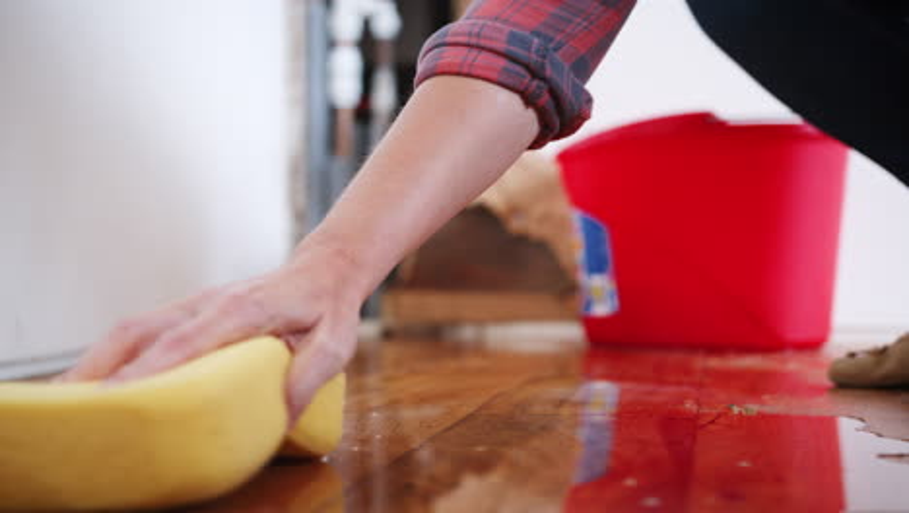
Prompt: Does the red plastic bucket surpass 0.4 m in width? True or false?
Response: False.

